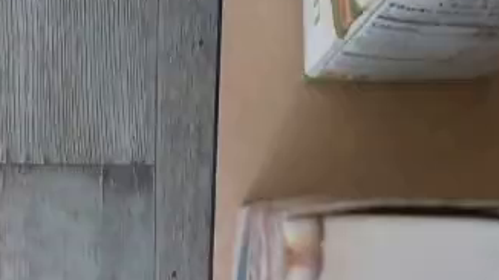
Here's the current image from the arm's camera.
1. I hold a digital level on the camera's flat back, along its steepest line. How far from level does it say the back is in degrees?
5 deg.
